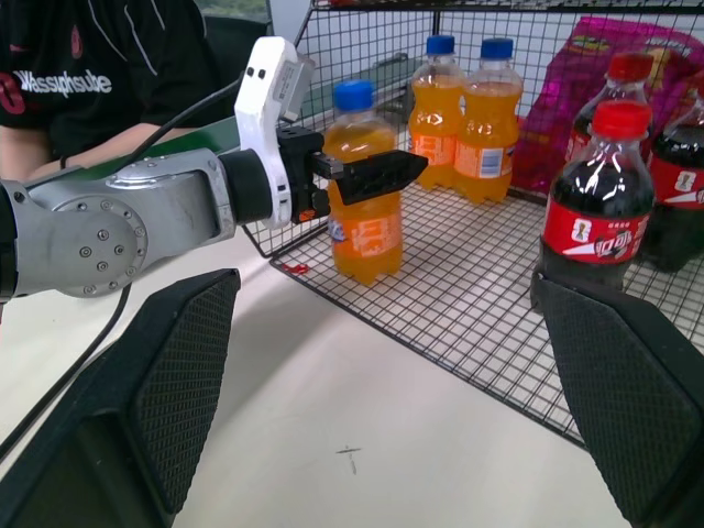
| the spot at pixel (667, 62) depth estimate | 38 centimetres. |
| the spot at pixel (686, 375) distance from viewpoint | 6 centimetres. |
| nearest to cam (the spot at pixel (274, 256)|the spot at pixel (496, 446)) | The spot at pixel (496, 446). |
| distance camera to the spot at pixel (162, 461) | 6 centimetres. |
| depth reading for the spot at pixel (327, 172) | 28 centimetres. |
